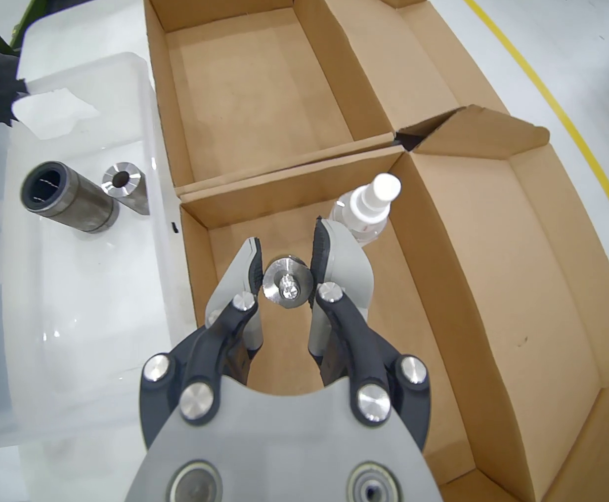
How much more distant from the viewpoint is the point at (219,59) than the white-capped bottle at pixel (370,210) in cm? Use a full sentence.
The point at (219,59) sits deeper in the scene than the white-capped bottle at pixel (370,210), by 16.7 centimetres.

Which is the more distant of the point at (107,81) and the small round metal disc at pixel (286,283)? Use a full sentence.
Seen from the camera, of the point at (107,81) and the small round metal disc at pixel (286,283) the further one is the point at (107,81).

Point to a dark sleeve.
(69,197)

